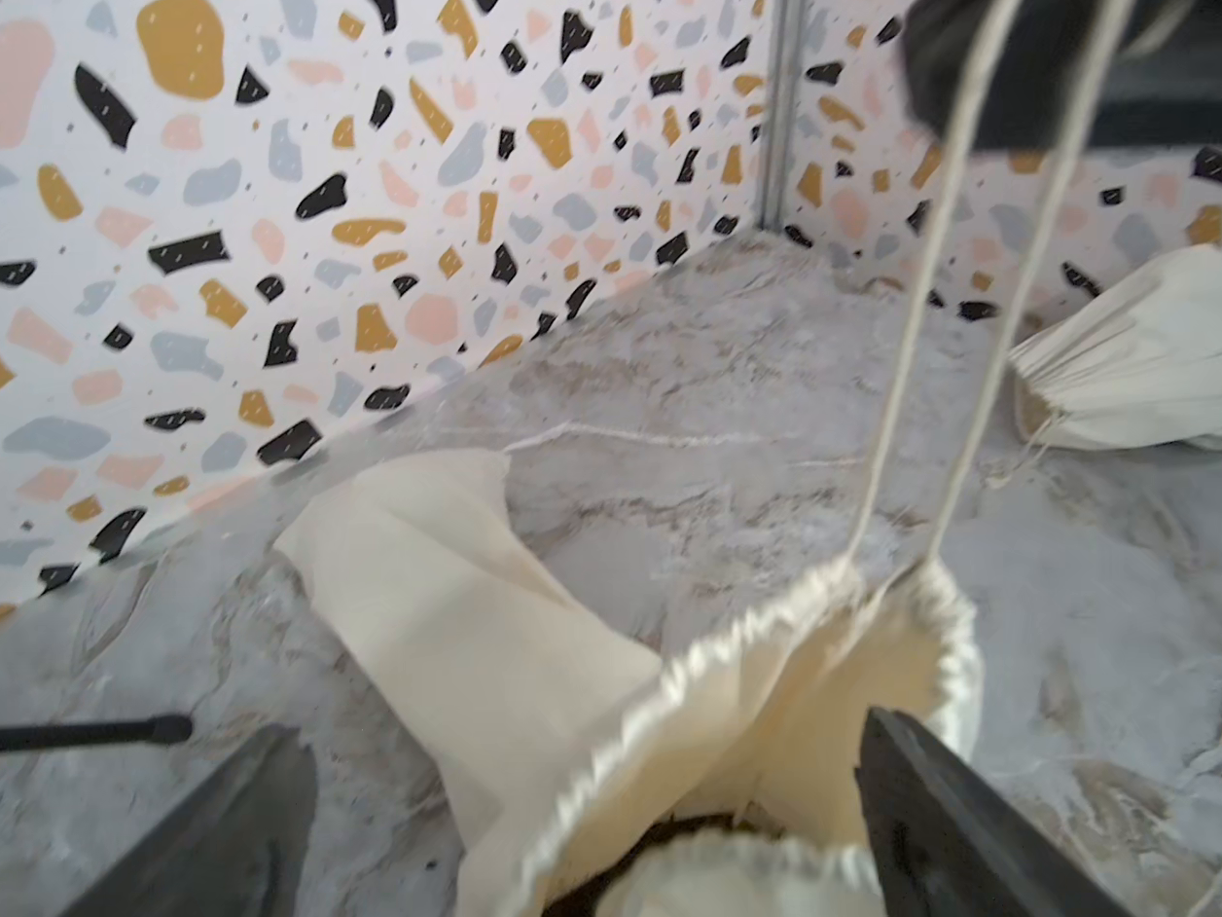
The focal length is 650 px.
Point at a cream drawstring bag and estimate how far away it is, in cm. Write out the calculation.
Location: (1192, 357)
Endpoints: (1171, 441), (1179, 251)
Apparent size = √((1179 − 1171)² + (441 − 251)²) = 190 px
True size ≈ 14.6 cm
Distance = focal length × true size ÷ apparent size = 650 × 14.6 ÷ 190 = 49.9 cm
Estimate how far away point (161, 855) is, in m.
0.067
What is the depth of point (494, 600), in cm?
39.3
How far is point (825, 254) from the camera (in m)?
0.801
